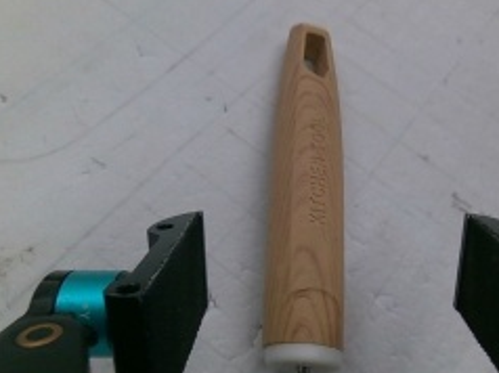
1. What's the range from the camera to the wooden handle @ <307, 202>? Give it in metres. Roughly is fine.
0.13 metres
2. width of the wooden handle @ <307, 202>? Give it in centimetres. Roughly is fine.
2 centimetres
